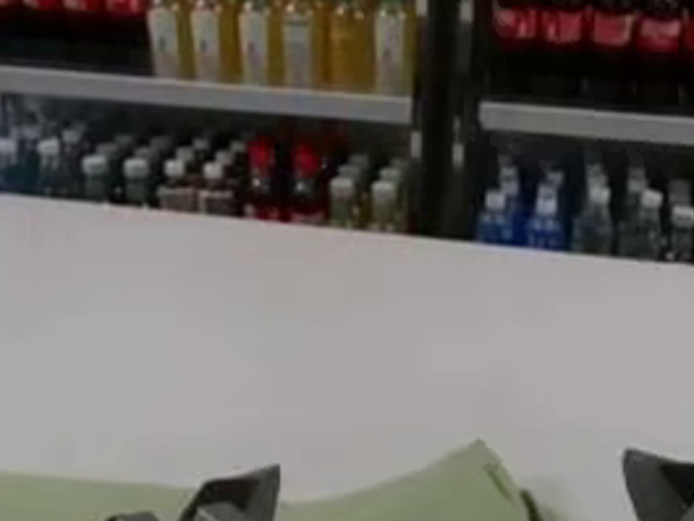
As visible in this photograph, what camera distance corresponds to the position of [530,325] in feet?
1.766

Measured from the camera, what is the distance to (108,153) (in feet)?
5.118

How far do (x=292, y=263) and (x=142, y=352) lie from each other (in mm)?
143

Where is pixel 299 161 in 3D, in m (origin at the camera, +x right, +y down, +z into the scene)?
(-0.073, -0.161, 1.443)

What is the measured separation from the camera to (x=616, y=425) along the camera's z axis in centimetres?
44.2

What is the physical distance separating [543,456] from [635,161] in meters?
1.168

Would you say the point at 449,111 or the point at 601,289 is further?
the point at 449,111

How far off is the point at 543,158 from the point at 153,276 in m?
1.080

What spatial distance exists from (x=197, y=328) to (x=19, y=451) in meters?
0.136

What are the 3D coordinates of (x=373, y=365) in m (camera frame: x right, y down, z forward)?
(0.016, 0.060, 0.498)

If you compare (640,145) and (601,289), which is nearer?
(601,289)

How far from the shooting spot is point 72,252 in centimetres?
63.2

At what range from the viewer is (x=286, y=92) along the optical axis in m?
1.371

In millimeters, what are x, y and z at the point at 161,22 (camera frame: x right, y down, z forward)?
(-285, -369, 1402)

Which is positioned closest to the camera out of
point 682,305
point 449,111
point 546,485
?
point 546,485

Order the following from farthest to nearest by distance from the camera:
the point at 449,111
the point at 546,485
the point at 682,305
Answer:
the point at 449,111
the point at 682,305
the point at 546,485

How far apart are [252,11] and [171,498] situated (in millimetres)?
1087

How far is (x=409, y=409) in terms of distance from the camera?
1.506 feet

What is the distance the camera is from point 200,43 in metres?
1.399

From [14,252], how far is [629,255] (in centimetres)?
99.7

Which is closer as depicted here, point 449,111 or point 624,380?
point 624,380

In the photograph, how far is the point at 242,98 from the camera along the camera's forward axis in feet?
4.543

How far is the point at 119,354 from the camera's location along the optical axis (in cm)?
51.1
